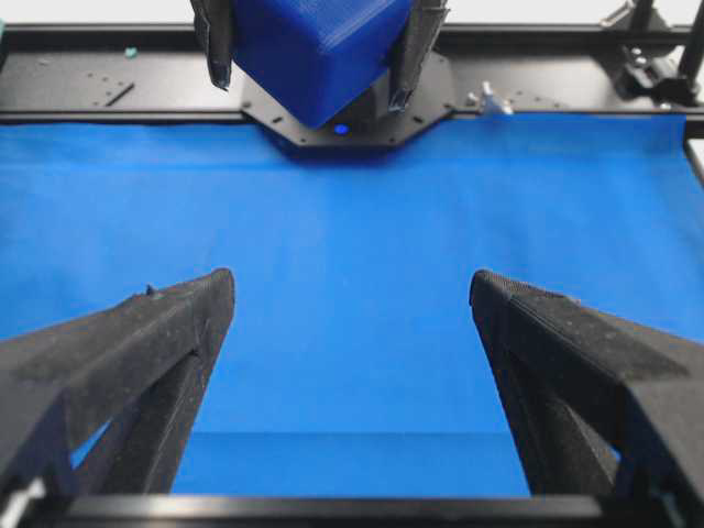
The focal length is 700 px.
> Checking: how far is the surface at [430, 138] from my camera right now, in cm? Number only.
63.3
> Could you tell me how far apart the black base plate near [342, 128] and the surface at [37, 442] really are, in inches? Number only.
21.7
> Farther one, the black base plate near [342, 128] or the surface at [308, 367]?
black base plate near [342, 128]
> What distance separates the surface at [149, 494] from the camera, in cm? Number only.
12.1
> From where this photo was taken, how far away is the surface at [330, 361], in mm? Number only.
475
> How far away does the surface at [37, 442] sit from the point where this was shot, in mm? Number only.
88
